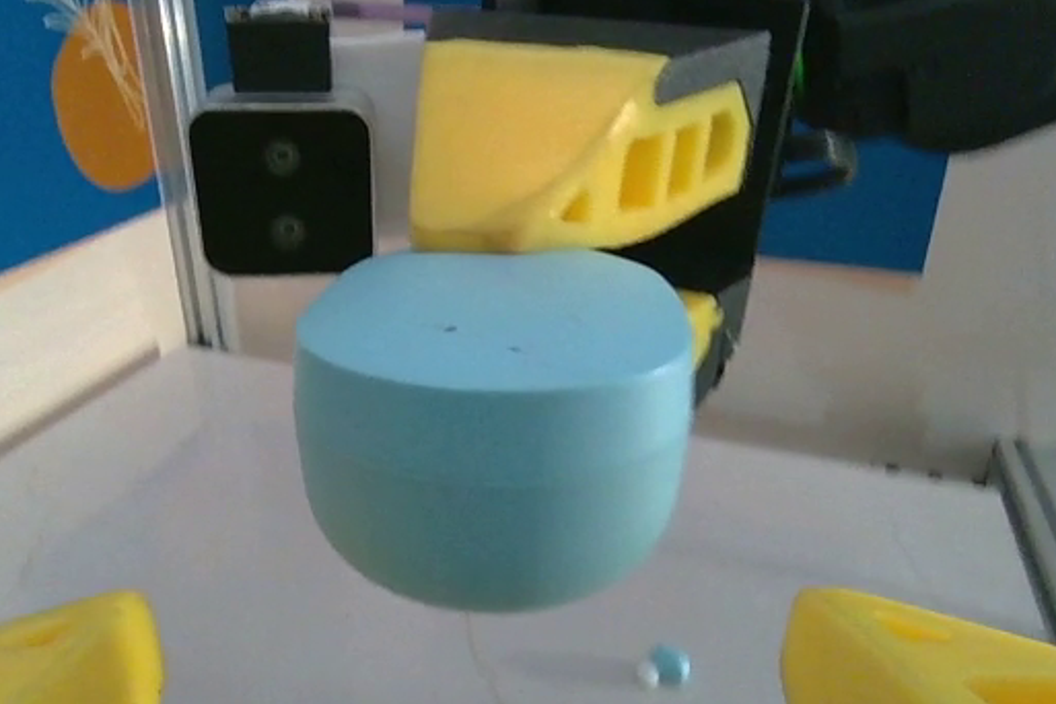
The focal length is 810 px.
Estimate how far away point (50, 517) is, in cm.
55.2
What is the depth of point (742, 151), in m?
0.132
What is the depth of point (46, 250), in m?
0.667
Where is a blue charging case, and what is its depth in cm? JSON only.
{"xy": [495, 404], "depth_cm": 6.7}
